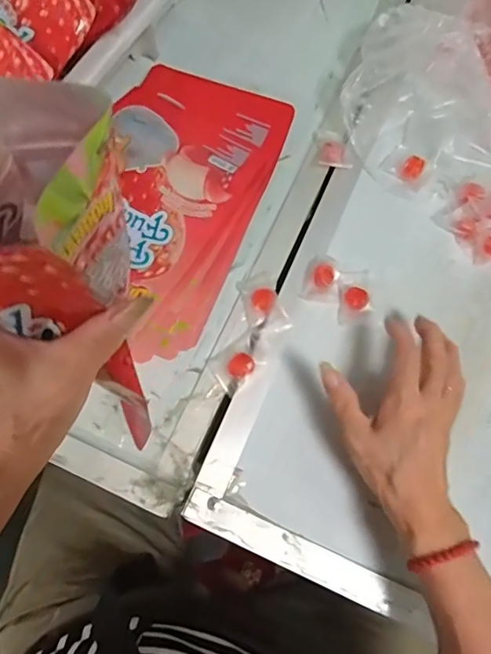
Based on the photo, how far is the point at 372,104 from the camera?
486 millimetres

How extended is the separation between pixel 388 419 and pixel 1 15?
0.43 metres

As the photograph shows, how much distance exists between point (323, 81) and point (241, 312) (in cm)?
27.3

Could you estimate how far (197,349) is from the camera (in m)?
0.42

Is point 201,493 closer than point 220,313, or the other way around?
point 201,493

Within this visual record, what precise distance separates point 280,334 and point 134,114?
0.817 ft

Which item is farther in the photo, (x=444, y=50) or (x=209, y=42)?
(x=209, y=42)

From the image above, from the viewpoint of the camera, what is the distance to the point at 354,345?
0.42 metres

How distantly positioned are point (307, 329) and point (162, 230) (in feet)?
0.51

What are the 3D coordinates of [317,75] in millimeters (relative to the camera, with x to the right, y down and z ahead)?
(76, -267, 516)

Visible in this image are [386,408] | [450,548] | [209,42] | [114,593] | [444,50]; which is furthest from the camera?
[209,42]

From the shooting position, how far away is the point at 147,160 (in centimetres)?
44.8

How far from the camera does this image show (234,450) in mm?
398

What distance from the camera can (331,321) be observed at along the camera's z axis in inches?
16.91

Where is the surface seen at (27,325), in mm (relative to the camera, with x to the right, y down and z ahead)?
(-100, -1, 222)

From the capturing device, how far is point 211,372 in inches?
16.36

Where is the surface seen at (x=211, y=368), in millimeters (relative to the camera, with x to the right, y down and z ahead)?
(-29, 36, 417)

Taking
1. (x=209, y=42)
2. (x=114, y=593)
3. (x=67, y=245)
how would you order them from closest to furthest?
(x=67, y=245) < (x=114, y=593) < (x=209, y=42)

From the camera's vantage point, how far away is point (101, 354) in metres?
0.23

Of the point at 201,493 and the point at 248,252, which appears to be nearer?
the point at 201,493

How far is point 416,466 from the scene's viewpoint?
1.108 feet

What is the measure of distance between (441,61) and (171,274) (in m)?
0.32

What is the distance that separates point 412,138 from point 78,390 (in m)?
0.42
